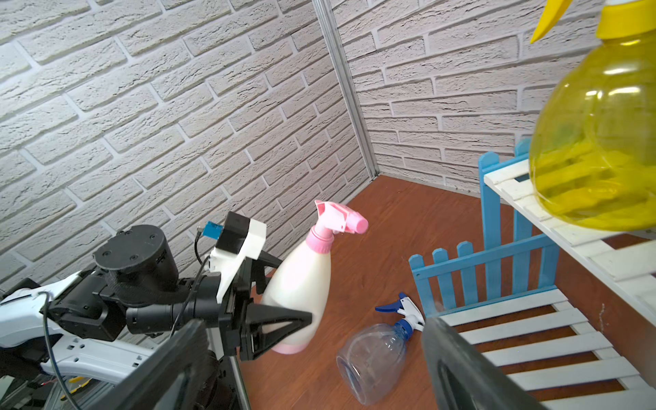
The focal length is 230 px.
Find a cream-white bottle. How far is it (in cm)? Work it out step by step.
Position in the image: (299, 285)
Opposite edges: (281, 264), (328, 287)
Apparent span = √((328 - 281)² + (287 - 264)²) = 52 px
Actual span ≈ 6.4 cm
Distance = focal length · actual span / apparent span = 230 · 6.4 / 52 = 28.3 cm
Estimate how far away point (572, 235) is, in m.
0.184
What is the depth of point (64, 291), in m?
0.268
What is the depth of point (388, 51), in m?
0.624
